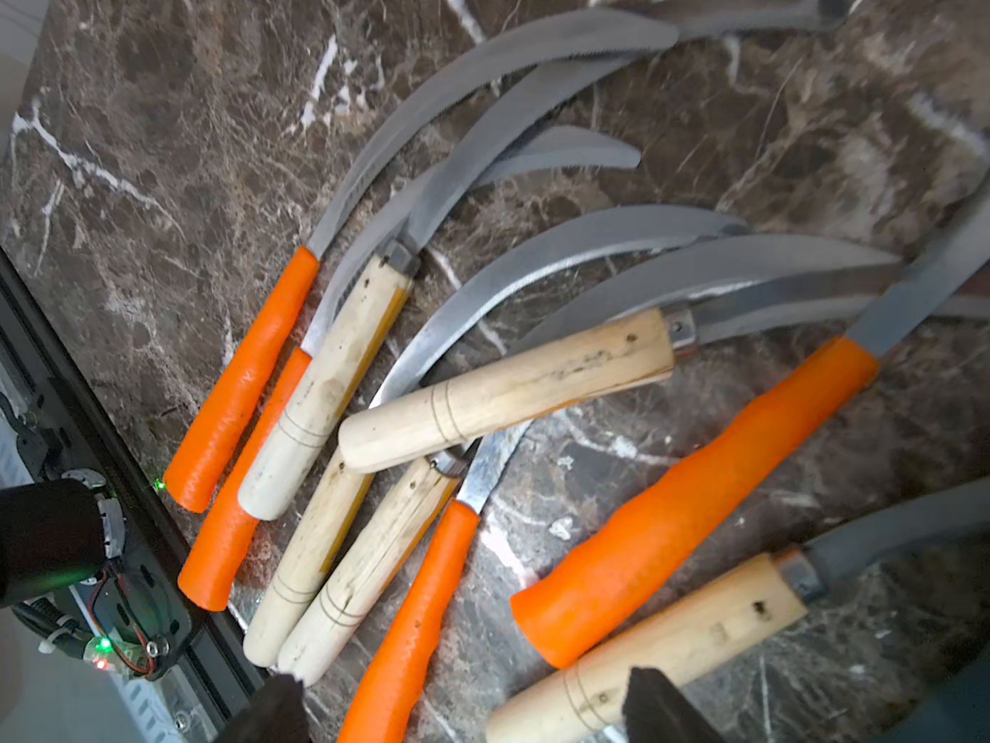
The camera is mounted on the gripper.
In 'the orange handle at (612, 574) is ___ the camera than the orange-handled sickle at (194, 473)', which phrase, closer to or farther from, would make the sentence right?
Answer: closer to
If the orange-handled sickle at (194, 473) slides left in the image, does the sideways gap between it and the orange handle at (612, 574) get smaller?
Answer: no
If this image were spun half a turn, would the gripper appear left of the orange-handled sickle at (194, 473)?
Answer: yes
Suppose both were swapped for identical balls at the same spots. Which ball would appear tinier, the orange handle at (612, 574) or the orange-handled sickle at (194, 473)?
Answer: the orange-handled sickle
